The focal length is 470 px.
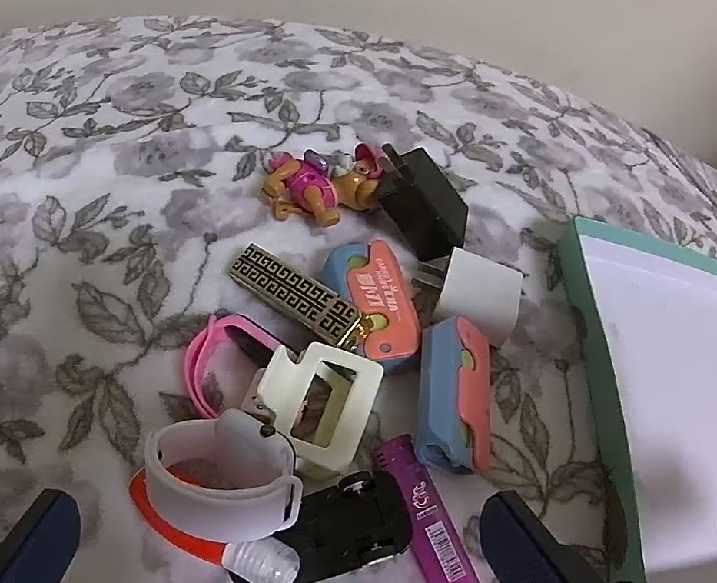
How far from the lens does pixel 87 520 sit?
158 millimetres

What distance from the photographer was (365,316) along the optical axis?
21.8 centimetres

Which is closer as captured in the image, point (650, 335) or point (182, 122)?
point (650, 335)

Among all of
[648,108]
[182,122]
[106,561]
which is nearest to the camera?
[106,561]

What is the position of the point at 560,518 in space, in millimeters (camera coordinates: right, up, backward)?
(102, -103, -195)

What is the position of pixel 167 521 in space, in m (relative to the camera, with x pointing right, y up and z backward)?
(-0.066, -0.081, -0.142)

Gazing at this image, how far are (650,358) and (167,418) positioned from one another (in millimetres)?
283

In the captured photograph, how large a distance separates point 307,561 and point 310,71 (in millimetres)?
391

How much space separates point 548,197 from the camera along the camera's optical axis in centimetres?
33.6

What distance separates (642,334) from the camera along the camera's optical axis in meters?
0.270

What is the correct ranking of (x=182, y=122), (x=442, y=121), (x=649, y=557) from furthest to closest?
(x=442, y=121) > (x=182, y=122) > (x=649, y=557)

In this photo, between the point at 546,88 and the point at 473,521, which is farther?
the point at 546,88

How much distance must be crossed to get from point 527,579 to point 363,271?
0.173 metres

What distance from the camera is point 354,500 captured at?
0.523ft

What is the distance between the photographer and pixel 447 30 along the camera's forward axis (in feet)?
1.523

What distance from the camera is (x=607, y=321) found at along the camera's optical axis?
0.882ft

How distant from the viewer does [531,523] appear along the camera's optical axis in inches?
3.49

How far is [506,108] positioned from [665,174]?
0.188 meters

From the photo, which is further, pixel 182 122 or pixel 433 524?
pixel 182 122

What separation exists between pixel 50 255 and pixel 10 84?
30.1 centimetres

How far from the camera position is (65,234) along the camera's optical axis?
9.80 inches

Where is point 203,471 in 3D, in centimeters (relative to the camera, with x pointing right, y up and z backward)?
(-6.1, -7.1, -17.0)

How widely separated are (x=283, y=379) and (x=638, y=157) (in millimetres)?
442
